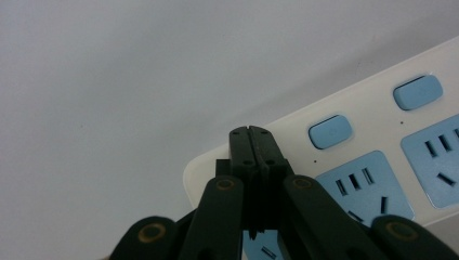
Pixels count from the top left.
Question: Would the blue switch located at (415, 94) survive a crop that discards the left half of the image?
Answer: Yes

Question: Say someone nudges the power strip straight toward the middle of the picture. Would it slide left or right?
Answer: Left

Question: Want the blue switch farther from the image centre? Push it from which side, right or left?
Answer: Left

